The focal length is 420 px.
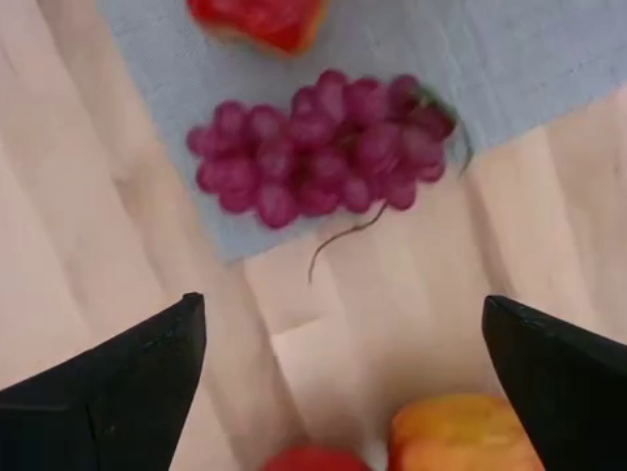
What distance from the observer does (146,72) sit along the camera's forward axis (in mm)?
215

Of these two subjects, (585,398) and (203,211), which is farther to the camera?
(203,211)

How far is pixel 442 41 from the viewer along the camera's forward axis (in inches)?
8.74

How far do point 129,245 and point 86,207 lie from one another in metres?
0.030

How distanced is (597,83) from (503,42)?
58 millimetres

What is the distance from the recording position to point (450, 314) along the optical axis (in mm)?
244

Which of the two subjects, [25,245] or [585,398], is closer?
[585,398]

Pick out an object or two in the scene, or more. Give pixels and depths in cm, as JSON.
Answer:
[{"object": "grapes", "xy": [321, 157], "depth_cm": 18.5}]

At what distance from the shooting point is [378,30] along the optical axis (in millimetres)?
219

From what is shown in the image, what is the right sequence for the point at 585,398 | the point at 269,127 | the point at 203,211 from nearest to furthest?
the point at 585,398 → the point at 269,127 → the point at 203,211

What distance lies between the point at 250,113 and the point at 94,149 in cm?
9.1

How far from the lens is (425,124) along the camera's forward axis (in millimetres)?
192

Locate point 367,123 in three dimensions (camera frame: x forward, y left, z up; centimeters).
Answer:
(18.6, -2.4, 4.9)

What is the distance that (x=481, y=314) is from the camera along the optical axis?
0.806 feet

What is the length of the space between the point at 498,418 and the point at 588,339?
6.25 inches

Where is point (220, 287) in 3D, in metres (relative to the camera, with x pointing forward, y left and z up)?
(0.233, 0.051, -0.028)

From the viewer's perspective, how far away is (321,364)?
243mm

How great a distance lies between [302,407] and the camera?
0.805ft
